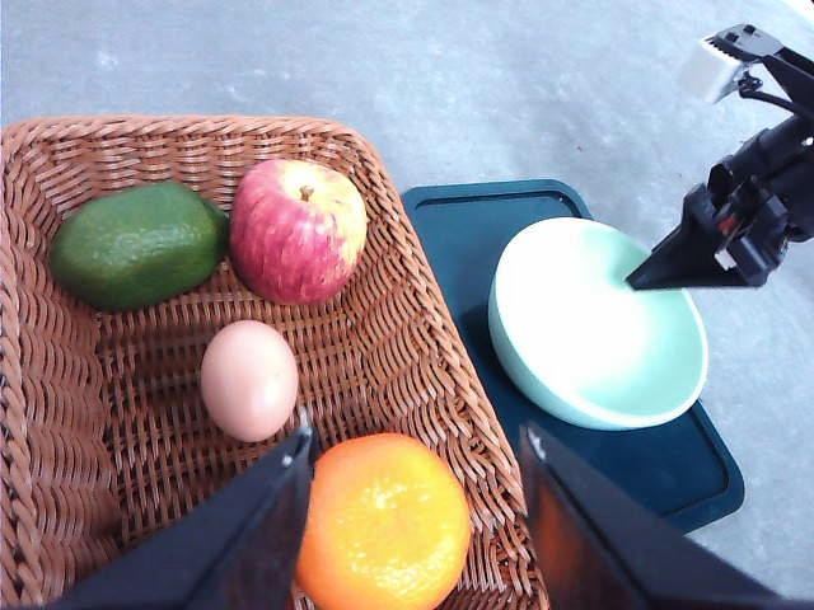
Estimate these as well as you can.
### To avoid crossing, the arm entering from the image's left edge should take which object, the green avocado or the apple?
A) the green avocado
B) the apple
A) the green avocado

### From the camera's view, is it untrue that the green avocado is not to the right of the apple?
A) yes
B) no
B) no

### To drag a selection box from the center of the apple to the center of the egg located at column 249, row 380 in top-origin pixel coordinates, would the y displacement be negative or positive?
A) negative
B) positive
B) positive

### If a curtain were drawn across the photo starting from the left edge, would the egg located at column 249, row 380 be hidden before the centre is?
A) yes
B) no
A) yes

